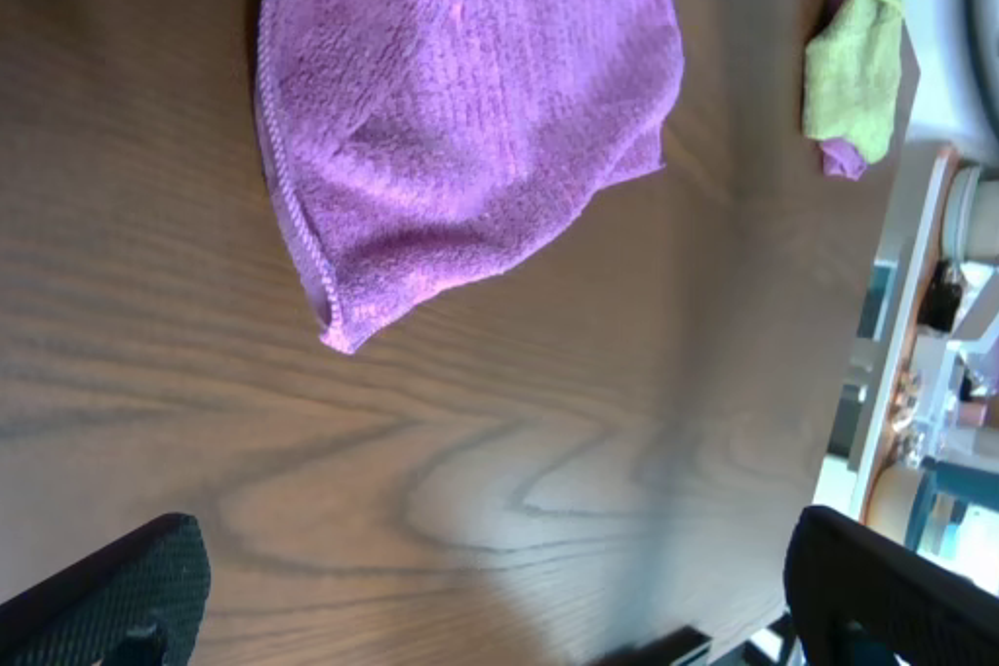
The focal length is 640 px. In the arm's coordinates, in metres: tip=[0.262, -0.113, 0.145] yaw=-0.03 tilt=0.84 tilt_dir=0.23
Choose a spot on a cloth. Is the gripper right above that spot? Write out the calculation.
Cloth: at (469, 83)
Going straight down, the gripper lands at: (114, 331)
Error right in the picture ≈ 0.153 m
Error up in the picture ≈ 0.084 m
Picture right, in the arm's axes = (cos(yaw), sin(yaw)) = (cos(-0.03), sin(-0.03)) = (1.000, -0.030)
Picture up, in the arm's axes = (-sin(yaw), cos(yaw)) = (0.030, 1.000)
Move = error right · picture right + error up · picture up = 0.153 · (1.000, -0.030) + 0.084 · (0.030, 1.000) = (0.156, 0.079) m
Target = tip + move = (0.262, -0.113) + (0.156, 0.079) = (0.418, -0.034) m
Distance to move = √(0.156² + 0.079²) = 0.175 m
Lined up (within 0.02 m)? 0.175 ≥ 0.02, so no
